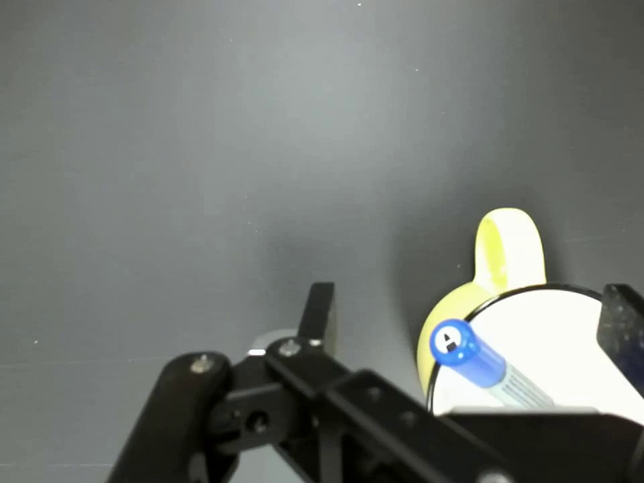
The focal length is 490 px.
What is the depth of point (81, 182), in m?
0.275
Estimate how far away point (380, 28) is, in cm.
27.8
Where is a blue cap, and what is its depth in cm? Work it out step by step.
Location: (460, 351)
Edge pixels: (453, 368), (481, 340)
Apparent size = √((481 - 453)² + (368 - 340)²) = 40 px
Actual size ≈ 1.5 cm
Depth = focal length × actual size / apparent size = 490 × 1.5 / 40 = 18.4 cm
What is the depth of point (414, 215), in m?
0.281
